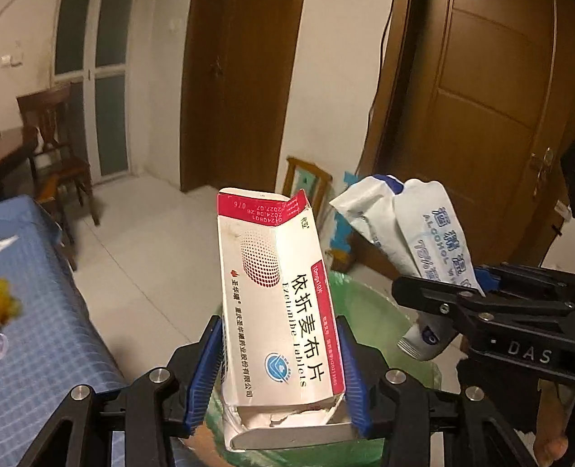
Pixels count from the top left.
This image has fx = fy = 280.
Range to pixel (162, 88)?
181.5 centimeters
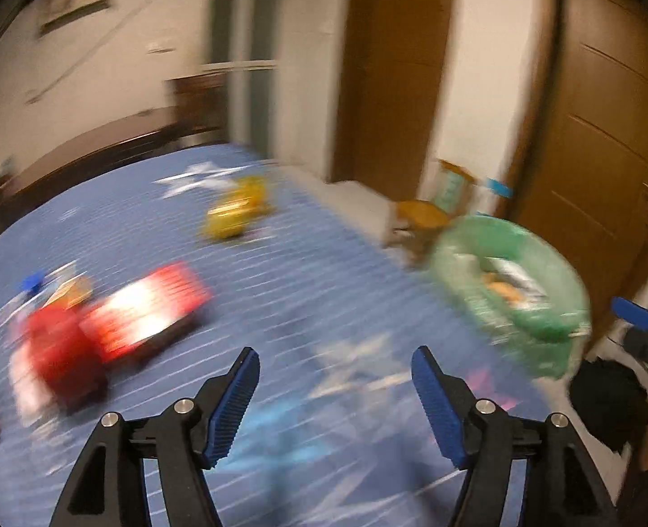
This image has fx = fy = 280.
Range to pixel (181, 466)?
4.5 centimeters
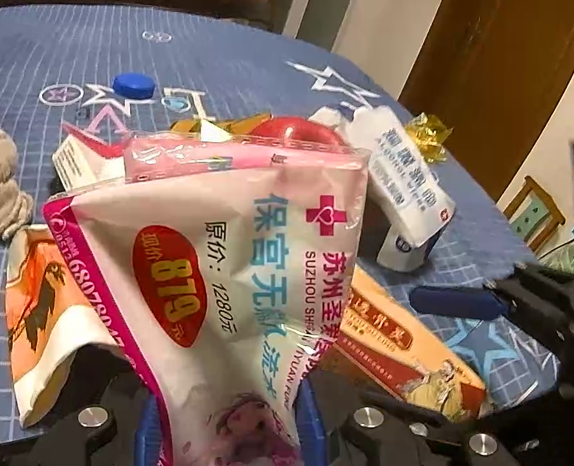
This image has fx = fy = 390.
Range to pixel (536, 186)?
141.4 centimeters
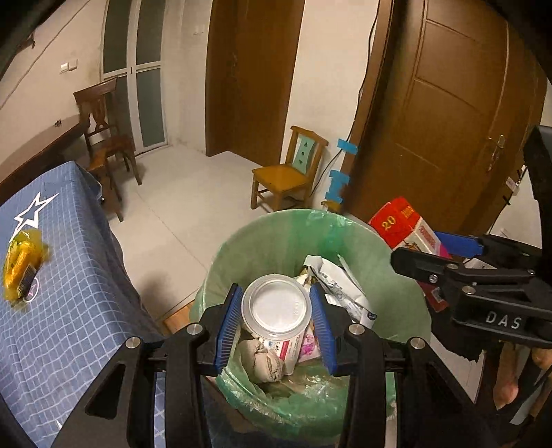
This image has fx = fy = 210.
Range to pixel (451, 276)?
8.6 centimeters
